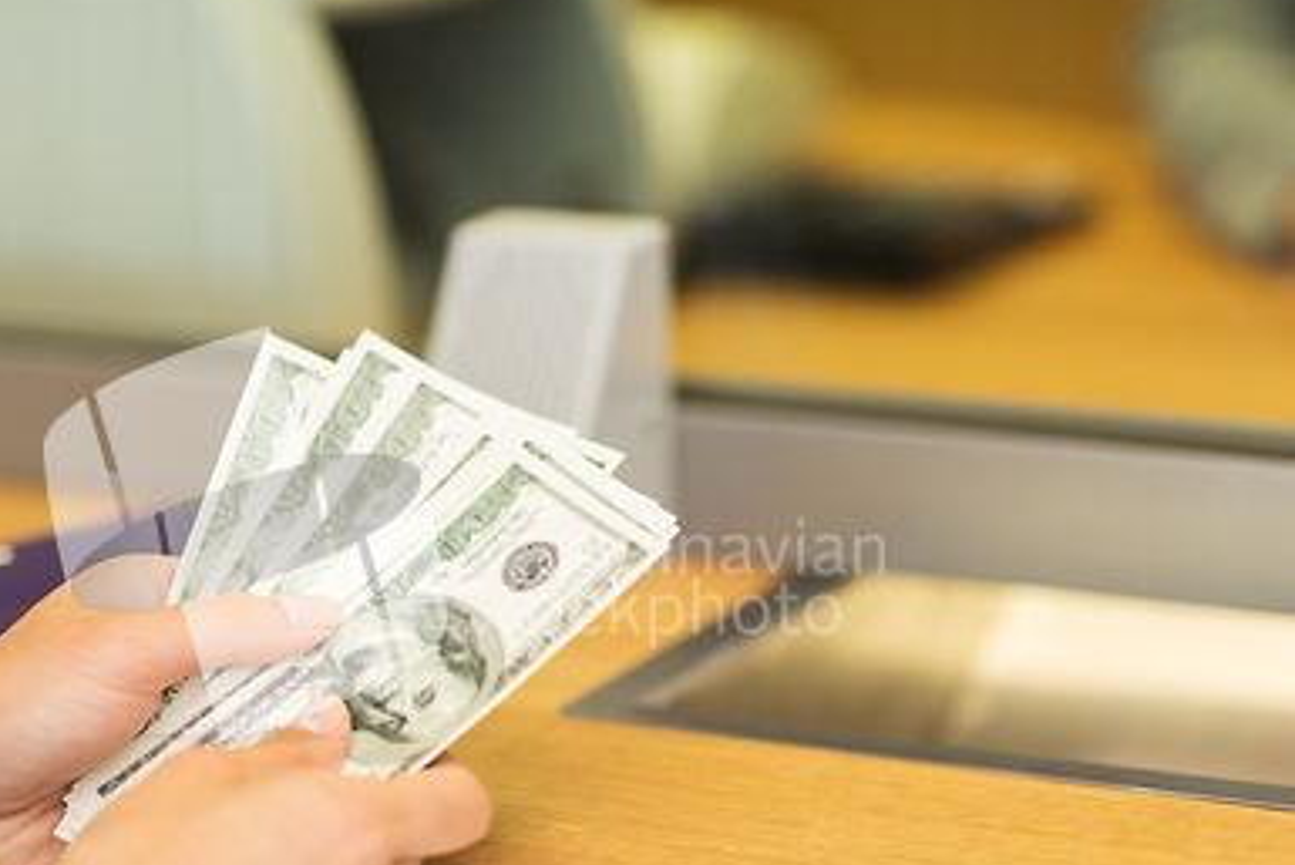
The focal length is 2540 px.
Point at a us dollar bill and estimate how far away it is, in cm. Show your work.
Position in the image: (432, 627)
Edge pixels: (75, 829), (634, 520)
Span in the image = sqrt((634 - 75)^2 + (829 - 520)^2) = 639 px
True span ≈ 15.0 cm
Distance = focal length * true span / span in the image = 2540 * 15.0 / 639 = 59.6 cm
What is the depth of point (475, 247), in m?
0.81
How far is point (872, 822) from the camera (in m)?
0.62
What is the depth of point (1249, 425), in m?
0.80
